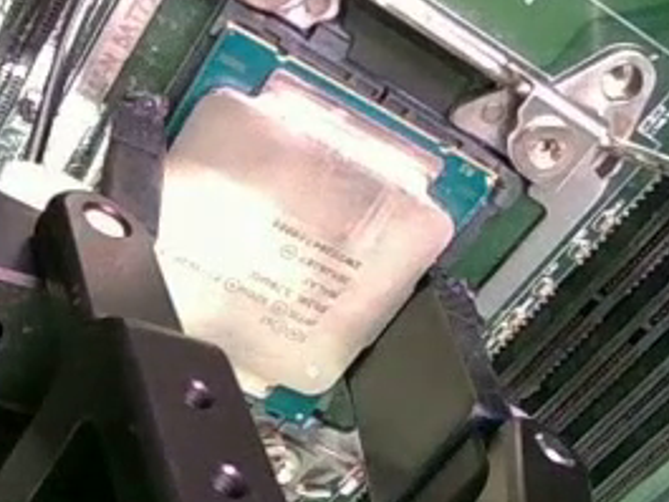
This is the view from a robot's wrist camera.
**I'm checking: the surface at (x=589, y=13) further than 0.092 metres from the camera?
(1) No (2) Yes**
(2) Yes

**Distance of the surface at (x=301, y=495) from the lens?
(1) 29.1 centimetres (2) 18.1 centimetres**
(2) 18.1 centimetres

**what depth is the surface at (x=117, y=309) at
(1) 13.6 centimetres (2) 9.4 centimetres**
(2) 9.4 centimetres

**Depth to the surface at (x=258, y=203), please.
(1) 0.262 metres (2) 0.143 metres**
(2) 0.143 metres

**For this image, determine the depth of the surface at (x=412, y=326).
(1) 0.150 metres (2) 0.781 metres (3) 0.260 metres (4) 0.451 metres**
(1) 0.150 metres

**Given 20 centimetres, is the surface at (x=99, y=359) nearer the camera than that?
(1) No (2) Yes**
(2) Yes

